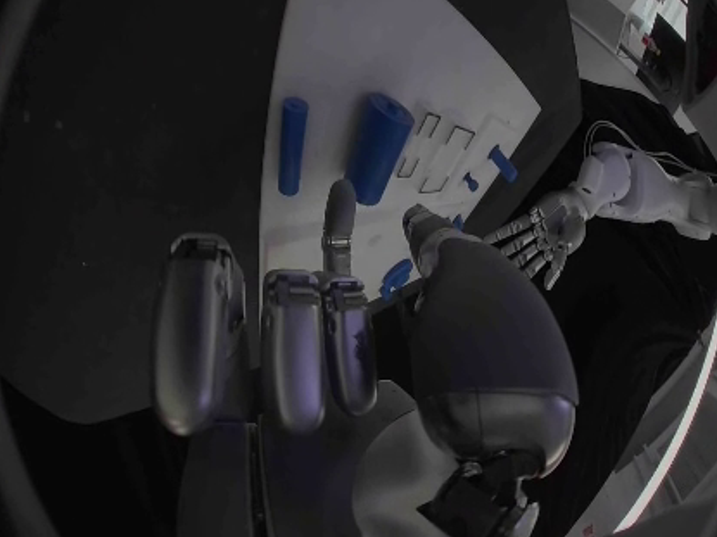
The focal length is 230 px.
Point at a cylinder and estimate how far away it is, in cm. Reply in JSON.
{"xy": [377, 145], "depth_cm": 13.7}
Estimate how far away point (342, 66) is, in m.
0.115
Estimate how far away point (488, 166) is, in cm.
31.0
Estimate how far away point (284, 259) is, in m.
0.198
